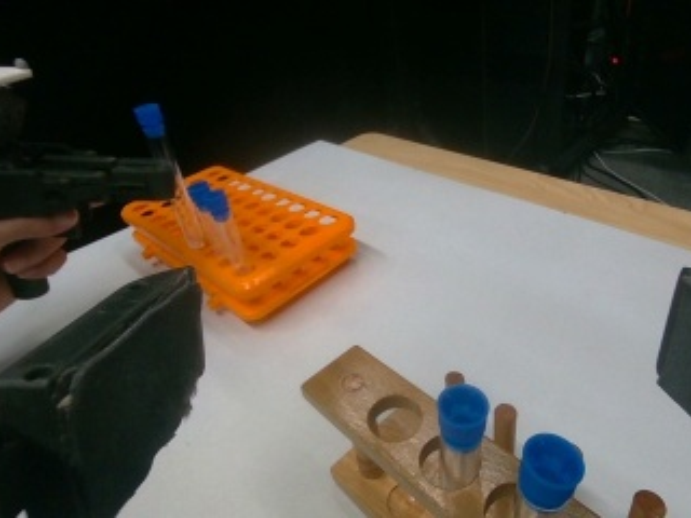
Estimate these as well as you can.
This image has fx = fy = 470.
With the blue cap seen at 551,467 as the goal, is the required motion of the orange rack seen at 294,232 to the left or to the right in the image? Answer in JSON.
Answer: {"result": "right"}
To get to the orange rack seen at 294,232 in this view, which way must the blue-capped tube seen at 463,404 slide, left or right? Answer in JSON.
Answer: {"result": "left"}
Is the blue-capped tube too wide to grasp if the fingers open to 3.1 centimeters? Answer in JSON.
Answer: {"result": false}
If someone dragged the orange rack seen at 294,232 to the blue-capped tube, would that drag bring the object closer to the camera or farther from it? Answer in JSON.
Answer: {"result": "closer"}
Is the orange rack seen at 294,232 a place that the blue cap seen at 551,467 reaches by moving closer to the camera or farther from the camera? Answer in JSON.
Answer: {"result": "farther"}
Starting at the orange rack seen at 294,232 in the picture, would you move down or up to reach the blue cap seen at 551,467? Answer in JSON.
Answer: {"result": "down"}
